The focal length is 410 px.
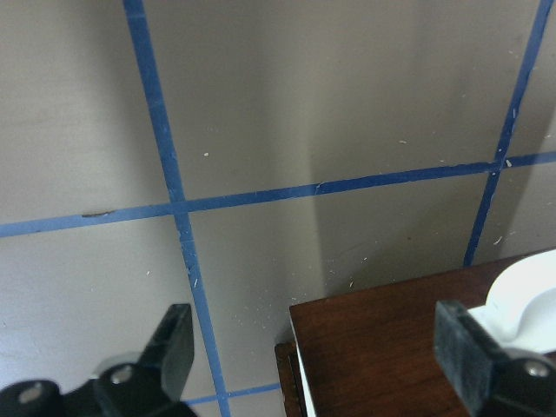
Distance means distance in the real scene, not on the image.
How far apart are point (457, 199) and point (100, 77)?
0.26m

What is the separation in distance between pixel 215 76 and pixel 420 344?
7.51 inches

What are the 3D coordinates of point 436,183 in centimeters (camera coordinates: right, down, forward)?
(11.4, -1.8, 30.5)

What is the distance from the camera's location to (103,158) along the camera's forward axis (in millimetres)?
249

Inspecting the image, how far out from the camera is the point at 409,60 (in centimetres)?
24.8

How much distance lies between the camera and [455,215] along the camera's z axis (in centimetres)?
32.6

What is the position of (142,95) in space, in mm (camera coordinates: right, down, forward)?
(-81, -64, 232)

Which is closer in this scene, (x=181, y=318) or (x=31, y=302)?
(x=181, y=318)

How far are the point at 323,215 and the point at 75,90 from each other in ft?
0.59

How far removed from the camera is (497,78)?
265mm

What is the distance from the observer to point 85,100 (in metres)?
0.23

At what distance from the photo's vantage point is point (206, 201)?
0.28 meters

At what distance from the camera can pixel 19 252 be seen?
0.903ft

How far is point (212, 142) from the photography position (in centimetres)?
25.5

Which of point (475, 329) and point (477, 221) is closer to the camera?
point (475, 329)

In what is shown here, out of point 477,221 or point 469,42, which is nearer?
point 469,42

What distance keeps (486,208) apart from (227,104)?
22.4 cm

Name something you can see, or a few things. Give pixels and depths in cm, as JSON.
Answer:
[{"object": "white bar handle", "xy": [530, 296], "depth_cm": 20.3}]
